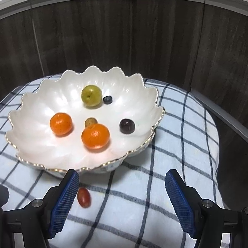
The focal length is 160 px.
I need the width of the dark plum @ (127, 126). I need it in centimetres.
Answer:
2.9 centimetres or so.
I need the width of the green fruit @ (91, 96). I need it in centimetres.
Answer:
4.7 centimetres or so.
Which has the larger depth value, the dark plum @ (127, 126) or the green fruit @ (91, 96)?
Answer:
The green fruit lies farther out.
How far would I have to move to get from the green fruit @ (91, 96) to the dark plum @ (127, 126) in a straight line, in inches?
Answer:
Looks like 4.3 inches.
